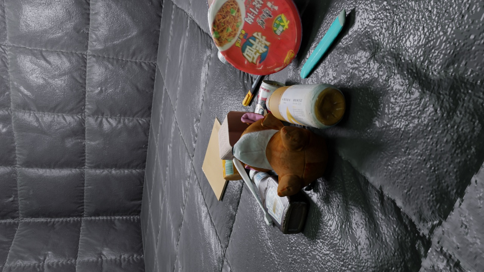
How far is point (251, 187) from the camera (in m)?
0.765
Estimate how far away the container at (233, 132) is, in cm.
81.9
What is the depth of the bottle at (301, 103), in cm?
59.0
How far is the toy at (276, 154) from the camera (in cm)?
60.2
